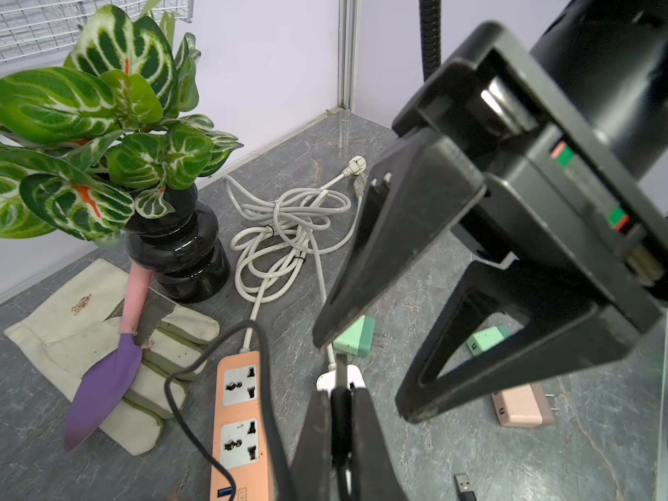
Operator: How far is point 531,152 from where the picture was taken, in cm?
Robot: 7.0 centimetres
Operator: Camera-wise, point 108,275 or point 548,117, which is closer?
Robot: Point 548,117
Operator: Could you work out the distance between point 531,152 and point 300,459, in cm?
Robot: 9.0 centimetres
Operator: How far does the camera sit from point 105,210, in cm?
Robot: 18.8 centimetres
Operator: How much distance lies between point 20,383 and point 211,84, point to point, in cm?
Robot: 48.2 centimetres
